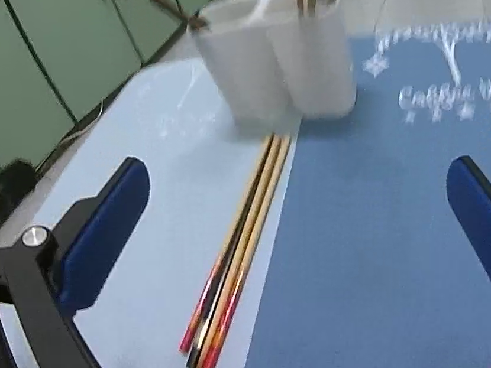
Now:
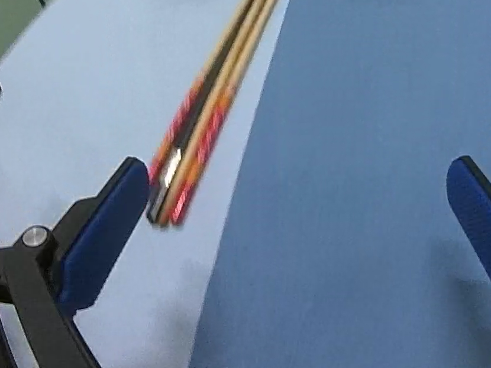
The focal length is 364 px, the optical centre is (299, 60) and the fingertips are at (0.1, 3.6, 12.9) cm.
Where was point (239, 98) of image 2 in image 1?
[248, 282]
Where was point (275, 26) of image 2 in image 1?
[276, 214]
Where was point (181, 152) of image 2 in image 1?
[208, 322]
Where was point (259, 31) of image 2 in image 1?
[263, 217]
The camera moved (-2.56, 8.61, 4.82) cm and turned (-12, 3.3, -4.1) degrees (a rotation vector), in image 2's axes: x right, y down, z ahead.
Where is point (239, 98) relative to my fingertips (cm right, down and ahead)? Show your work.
In image 1: (248, 282)
Lens distortion: too large to triangulate
Depth: about 21.0 cm
Right of the camera = (x - centre x) * depth / focal length = (239 - 299) * 21.0 / 364 = -3.5 cm
Down from the camera = (y - centre y) * depth / focal length = (98 - 60) * 21.0 / 364 = 2.2 cm
Offset = (right, down, depth) - fingertips = (-3.5, 2.2, 21.0) - (0.1, 3.6, 12.9) = (-3.6, -1.4, 8.1) cm
Would the fingertips close on that exact spot? no
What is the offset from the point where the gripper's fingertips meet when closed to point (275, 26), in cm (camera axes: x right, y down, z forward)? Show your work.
In image 1: (276, 214)
Lens distortion: too large to triangulate
Depth: about 25.5 cm
Right of the camera = (x - centre x) * depth / focal length = (275 - 299) * 25.5 / 364 = -1.7 cm
Down from the camera = (y - centre y) * depth / focal length = (26 - 60) * 25.5 / 364 = -2.4 cm
Offset = (right, down, depth) - fingertips = (-1.7, -2.4, 25.5) - (0.1, 3.6, 12.9) = (-1.8, -6.0, 12.6) cm
Would the fingertips close on that exact spot? no
